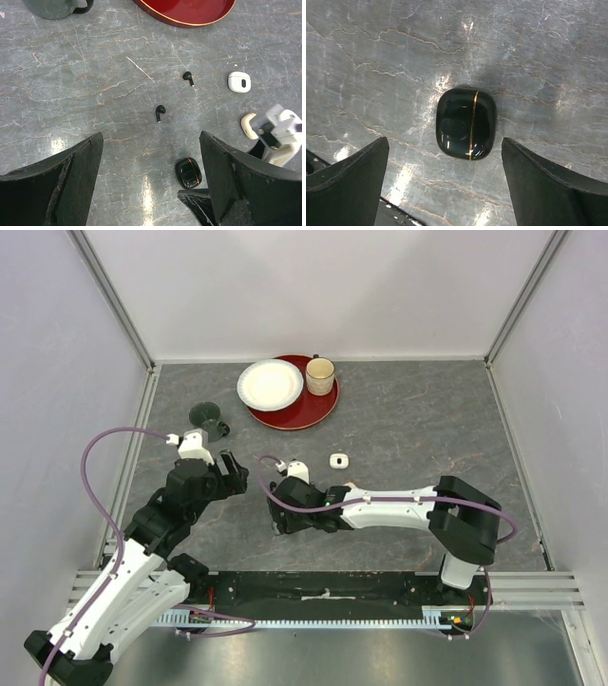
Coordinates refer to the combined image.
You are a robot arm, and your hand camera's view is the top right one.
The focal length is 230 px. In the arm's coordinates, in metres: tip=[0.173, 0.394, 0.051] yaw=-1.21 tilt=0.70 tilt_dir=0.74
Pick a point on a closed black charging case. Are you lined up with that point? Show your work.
Closed black charging case: pixel (466, 123)
Where the gripper would land if it went straight down: (451, 135)
Gap right in the picture ≈ 0.011 m
Gap up in the picture ≈ 0.010 m
Picture right, in the arm's axes = (cos(yaw), sin(yaw)) = (cos(-1.21), sin(-1.21)) = (0.353, -0.936)
Picture up, in the arm's axes = (-sin(yaw), cos(yaw)) = (0.936, 0.353)
Move = gap right * picture right + gap up * picture up = 0.011 * (0.353, -0.936) + 0.010 * (0.936, 0.353) = (0.013, -0.007) m
Goal = tip + move = (0.173, 0.394) + (0.013, -0.007) = (0.186, 0.387) m
Length of the move = sqrt(0.013^2 + (-0.007)^2) = 0.015 m
Lined up (within 0.02 m)? 0.015 < 0.02, so yes
